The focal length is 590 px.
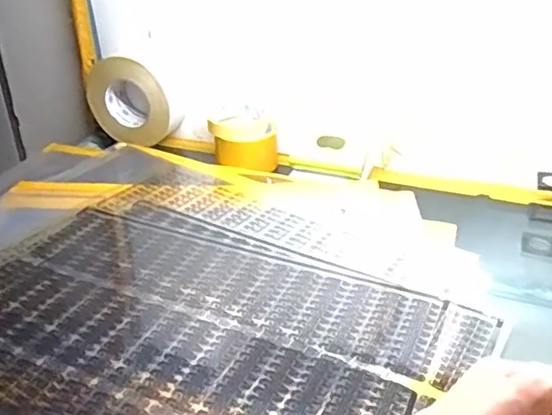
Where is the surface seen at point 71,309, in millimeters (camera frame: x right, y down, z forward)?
(-201, 100, 567)

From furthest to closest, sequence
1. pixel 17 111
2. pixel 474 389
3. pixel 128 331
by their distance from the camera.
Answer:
pixel 17 111, pixel 128 331, pixel 474 389

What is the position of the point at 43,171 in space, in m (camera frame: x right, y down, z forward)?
(-0.342, -0.053, 0.846)

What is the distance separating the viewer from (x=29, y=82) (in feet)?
3.62

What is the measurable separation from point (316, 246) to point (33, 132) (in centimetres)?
76.6

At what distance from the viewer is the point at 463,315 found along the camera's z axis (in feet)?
1.80

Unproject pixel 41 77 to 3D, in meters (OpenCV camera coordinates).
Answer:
(-0.452, -0.250, 1.113)

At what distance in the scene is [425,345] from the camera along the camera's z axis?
51.9 centimetres

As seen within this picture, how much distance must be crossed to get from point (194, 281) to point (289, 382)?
16.5cm

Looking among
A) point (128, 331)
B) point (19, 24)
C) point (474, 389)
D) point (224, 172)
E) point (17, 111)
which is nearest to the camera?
point (474, 389)

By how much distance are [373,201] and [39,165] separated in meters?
0.49

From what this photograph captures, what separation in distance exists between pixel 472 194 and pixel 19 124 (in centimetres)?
85.3

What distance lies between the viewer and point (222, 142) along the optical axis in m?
0.82

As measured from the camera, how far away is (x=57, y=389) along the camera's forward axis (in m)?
0.48

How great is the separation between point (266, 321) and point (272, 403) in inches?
3.92

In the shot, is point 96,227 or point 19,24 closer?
point 96,227

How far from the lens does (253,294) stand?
58.1cm

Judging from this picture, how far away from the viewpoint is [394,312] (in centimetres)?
55.7

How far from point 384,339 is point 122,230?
1.094ft

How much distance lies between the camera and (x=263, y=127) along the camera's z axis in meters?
0.83

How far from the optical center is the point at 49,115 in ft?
3.87

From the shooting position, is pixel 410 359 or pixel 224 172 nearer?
pixel 410 359

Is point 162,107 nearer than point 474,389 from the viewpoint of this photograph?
No
